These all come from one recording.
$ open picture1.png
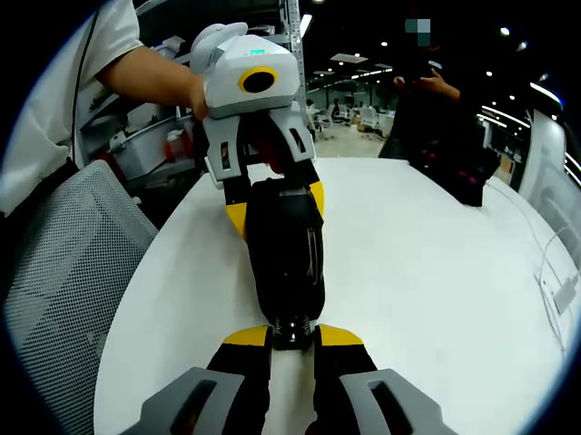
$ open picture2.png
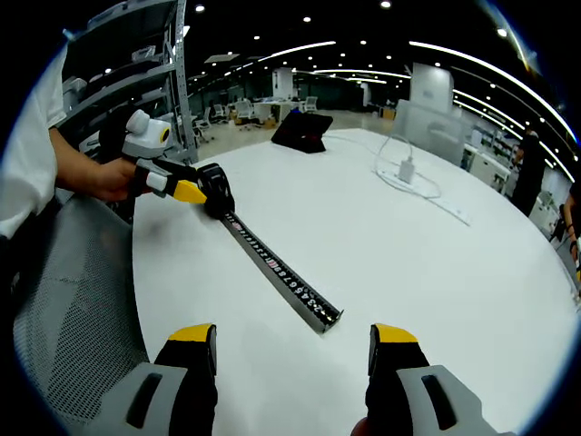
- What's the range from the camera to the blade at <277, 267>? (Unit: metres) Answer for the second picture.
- around 0.23 m
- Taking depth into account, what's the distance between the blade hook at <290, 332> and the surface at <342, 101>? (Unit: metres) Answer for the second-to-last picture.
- around 5.83 m
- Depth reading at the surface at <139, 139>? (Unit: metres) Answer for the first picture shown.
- around 0.73 m
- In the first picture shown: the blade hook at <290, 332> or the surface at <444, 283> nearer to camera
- the blade hook at <290, 332>
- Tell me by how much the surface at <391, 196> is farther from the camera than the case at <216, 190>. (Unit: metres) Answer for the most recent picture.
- around 0.07 m
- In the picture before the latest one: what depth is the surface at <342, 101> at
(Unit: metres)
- around 4.43 m
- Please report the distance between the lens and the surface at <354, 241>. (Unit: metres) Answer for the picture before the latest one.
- around 0.21 m
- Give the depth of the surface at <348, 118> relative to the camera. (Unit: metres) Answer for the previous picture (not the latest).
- around 4.56 m
